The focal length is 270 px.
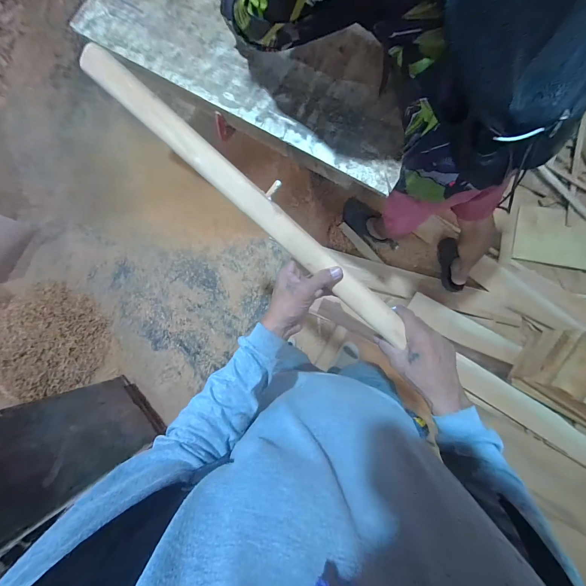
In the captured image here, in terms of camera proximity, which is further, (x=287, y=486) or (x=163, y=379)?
(x=163, y=379)

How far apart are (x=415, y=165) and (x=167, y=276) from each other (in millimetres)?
1287

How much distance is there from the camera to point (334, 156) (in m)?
0.659

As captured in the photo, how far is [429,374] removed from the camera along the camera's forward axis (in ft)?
1.231

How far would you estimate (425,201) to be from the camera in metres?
0.667

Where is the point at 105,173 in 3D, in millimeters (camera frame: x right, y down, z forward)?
(-1031, -656, 1477)

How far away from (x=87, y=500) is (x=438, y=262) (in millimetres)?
1356

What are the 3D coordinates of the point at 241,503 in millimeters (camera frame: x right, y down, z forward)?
(-35, 144, 184)

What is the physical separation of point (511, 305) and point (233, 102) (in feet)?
4.566

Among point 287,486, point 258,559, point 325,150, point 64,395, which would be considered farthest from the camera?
point 64,395

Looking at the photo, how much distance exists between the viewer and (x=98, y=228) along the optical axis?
1.509m

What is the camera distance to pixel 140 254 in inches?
57.74

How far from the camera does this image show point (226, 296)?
141.6cm

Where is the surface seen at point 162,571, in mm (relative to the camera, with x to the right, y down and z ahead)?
(-69, 147, 141)

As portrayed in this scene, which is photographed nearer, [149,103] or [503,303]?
[149,103]

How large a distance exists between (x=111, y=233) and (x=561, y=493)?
2.526 metres

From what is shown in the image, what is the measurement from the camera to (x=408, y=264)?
1.311 meters

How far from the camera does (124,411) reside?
3.668 feet

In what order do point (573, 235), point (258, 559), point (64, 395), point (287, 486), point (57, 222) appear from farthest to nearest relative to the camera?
point (57, 222) → point (573, 235) → point (64, 395) → point (287, 486) → point (258, 559)

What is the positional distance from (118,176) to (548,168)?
85.64 inches

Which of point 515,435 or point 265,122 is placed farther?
point 515,435

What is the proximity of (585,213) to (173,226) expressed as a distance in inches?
76.70

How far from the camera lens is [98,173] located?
1.471 meters
